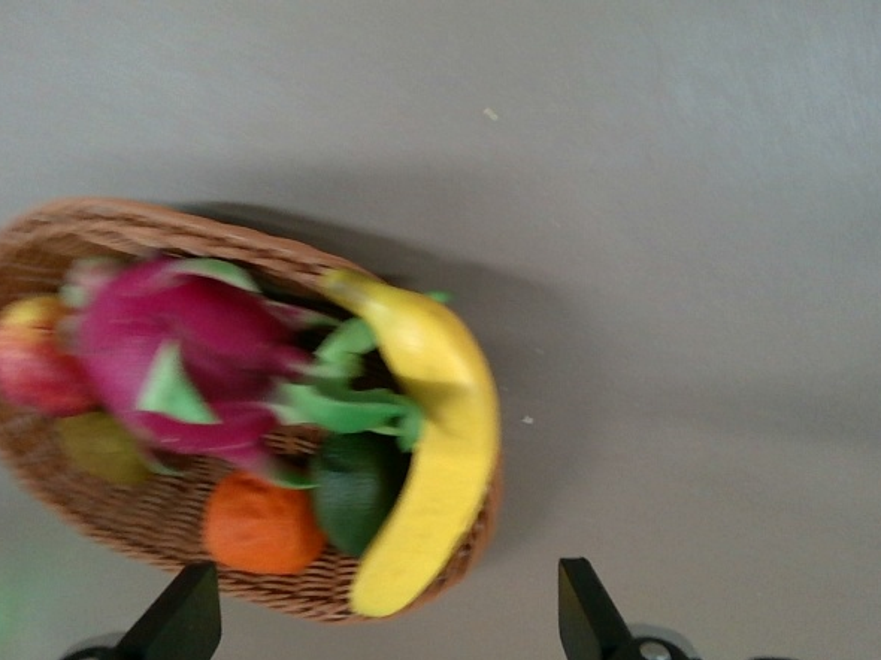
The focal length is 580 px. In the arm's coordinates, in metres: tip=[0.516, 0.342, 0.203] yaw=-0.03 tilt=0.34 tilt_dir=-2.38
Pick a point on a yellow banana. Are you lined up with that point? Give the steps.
Yellow banana: at (429, 350)
Where the gripper would land: (454, 418)
Gap right in the picture: about -0.012 m
Gap up in the picture: about 0.030 m
Picture right, in the arm's axes = (cos(yaw), sin(yaw)) = (cos(-0.03), sin(-0.03)) = (1.000, -0.030)
Picture up, in the arm's axes = (-sin(yaw), cos(yaw)) = (0.030, 1.000)
Move = gap right * picture right + gap up * picture up = -0.012 * (1.000, -0.030) + 0.030 * (0.030, 1.000) = (-0.011, 0.030) m
New position = tip + move = (0.516, 0.342) + (-0.011, 0.030) = (0.505, 0.372) m
Length of the move = sqrt((-0.011)^2 + 0.030^2) = 0.032 m
Lined up (within 0.02 m)? 0.032 >= 0.02, so no
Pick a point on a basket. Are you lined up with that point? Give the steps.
Basket: at (150, 521)
Where the gripper would land: (454, 418)
Gap right in the picture: about -0.227 m
Gap up in the picture: about -0.130 m
Picture right, in the arm's axes = (cos(yaw), sin(yaw)) = (cos(-0.03), sin(-0.03)) = (1.000, -0.030)
Picture up, in the arm's axes = (-sin(yaw), cos(yaw)) = (0.030, 1.000)
Move = gap right * picture right + gap up * picture up = -0.227 * (1.000, -0.030) + (-0.130) * (0.030, 1.000) = (-0.231, -0.123) m
New position = tip + move = (0.516, 0.342) + (-0.231, -0.123) = (0.285, 0.219) m
Length of the move = sqrt((-0.231)^2 + (-0.123)^2) = 0.262 m
Lined up (within 0.02 m)? 0.262 >= 0.02, so no
